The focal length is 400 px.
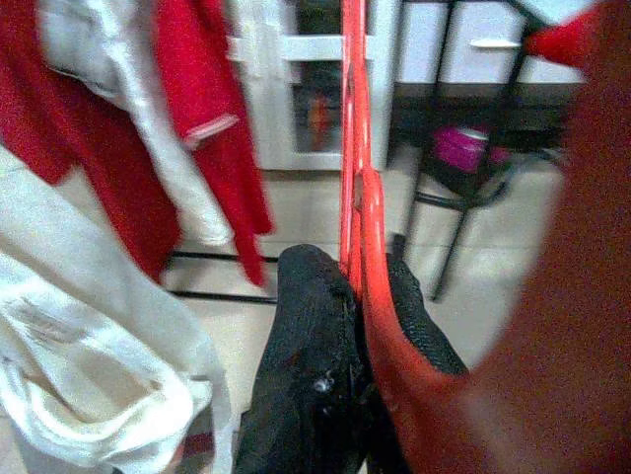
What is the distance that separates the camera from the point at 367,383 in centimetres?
6.7

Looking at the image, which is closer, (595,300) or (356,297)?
(595,300)

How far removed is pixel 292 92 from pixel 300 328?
3.968 feet

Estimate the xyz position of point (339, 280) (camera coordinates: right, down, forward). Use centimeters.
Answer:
(0.4, 0.9, 7.3)

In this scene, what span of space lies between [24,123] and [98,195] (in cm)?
17.7

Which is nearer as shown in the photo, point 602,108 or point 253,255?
point 602,108

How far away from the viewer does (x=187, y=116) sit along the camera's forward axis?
1.649 ft

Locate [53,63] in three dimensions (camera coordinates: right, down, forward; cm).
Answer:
(-37.1, -23.7, 56.2)

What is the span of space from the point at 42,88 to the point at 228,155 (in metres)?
0.265

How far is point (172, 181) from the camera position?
0.596 metres

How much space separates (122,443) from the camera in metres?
0.262

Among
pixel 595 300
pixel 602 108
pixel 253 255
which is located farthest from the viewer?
pixel 253 255

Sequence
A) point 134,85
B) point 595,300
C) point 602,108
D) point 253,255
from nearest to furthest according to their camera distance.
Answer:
1. point 595,300
2. point 602,108
3. point 134,85
4. point 253,255

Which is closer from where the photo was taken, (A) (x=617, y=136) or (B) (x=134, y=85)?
(A) (x=617, y=136)

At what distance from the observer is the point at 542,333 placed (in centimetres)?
7.9

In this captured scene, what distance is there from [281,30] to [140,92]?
663 millimetres

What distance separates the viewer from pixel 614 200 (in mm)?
70

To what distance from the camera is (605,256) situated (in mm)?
68

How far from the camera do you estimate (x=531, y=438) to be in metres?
0.054

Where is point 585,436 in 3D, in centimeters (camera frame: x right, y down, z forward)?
(3.4, 2.6, 5.0)

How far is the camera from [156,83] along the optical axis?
1.723 ft
